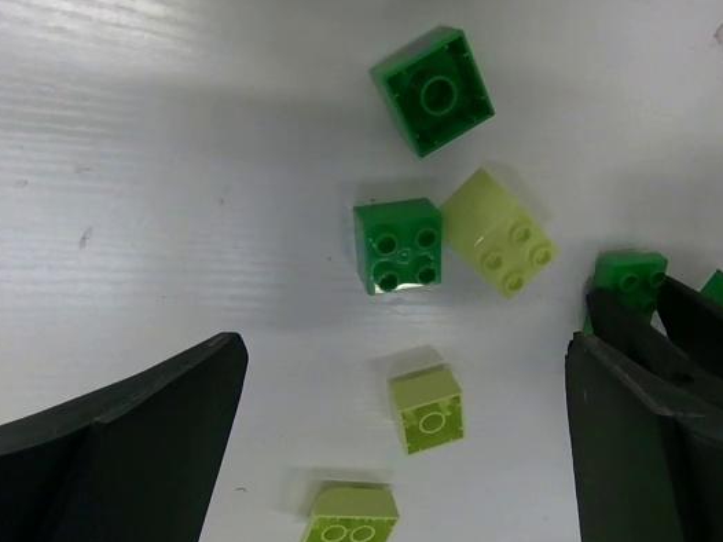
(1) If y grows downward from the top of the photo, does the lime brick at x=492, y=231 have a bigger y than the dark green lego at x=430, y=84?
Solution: yes
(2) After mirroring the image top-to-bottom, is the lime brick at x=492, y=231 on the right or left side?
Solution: right
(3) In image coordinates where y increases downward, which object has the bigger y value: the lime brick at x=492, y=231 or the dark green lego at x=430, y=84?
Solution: the lime brick
